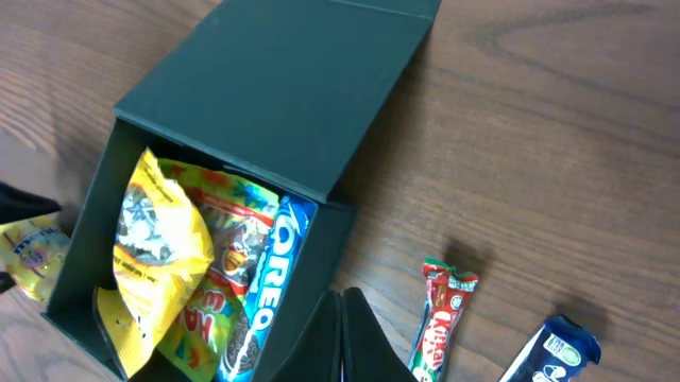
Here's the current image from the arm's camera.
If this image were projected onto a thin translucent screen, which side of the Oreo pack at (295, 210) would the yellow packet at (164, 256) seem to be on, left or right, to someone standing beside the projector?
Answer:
left
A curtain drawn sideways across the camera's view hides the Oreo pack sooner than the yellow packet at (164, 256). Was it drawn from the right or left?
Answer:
right
